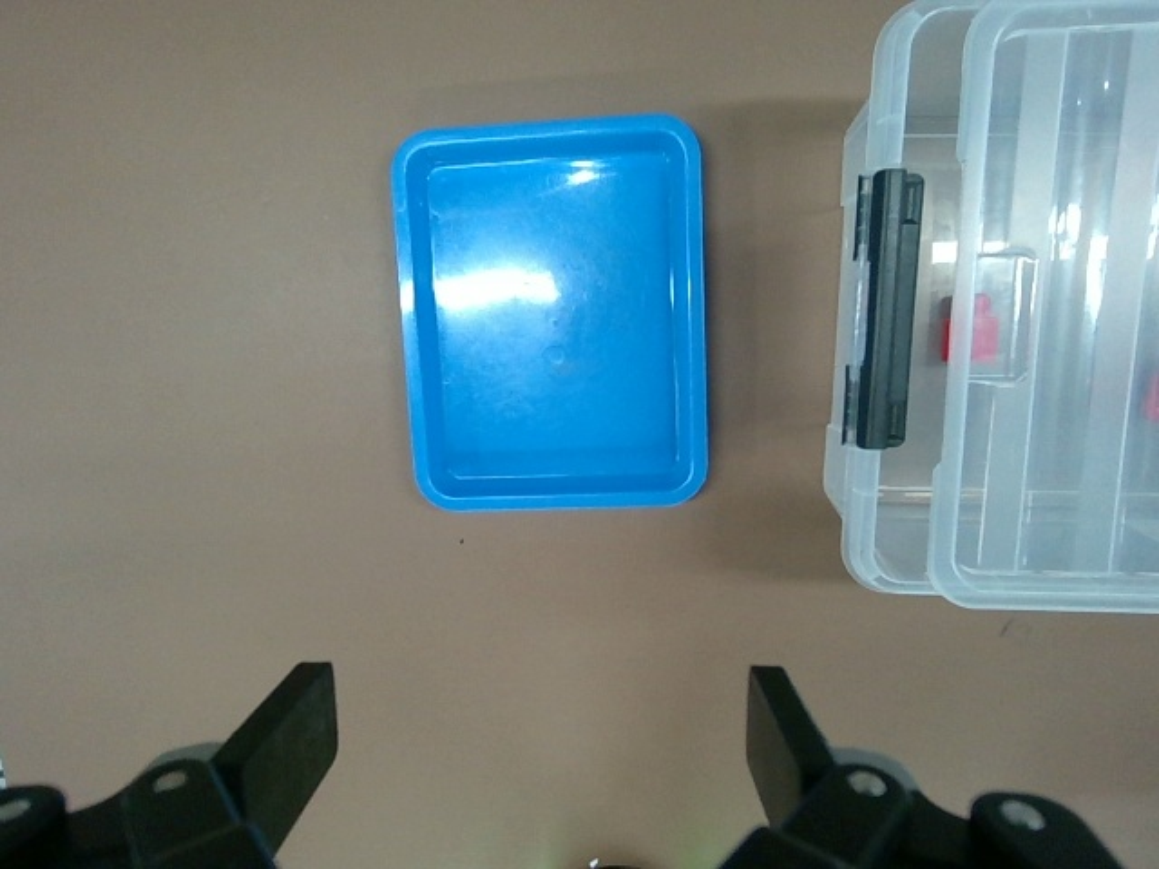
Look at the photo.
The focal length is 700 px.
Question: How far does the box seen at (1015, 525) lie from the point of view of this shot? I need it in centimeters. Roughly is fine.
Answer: Around 48 centimeters.

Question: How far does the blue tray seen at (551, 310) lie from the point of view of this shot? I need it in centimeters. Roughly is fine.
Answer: Around 63 centimeters.

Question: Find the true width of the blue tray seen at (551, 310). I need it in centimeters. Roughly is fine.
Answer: The blue tray seen at (551, 310): about 26 centimeters.

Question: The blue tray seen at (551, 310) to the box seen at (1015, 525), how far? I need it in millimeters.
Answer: They're about 399 millimeters apart.

